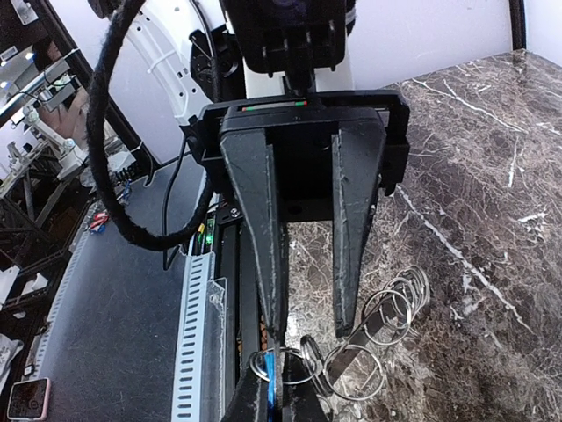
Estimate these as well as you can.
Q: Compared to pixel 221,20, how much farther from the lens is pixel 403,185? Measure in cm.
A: 13.5 centimetres.
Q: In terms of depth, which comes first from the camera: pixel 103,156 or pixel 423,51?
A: Pixel 103,156.
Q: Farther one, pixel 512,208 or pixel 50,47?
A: Pixel 50,47.
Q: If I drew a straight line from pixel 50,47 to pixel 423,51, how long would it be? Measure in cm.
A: 92.6 centimetres.
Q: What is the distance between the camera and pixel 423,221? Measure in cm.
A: 31.9 centimetres.
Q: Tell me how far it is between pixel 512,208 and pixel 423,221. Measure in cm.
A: 11.4 centimetres.
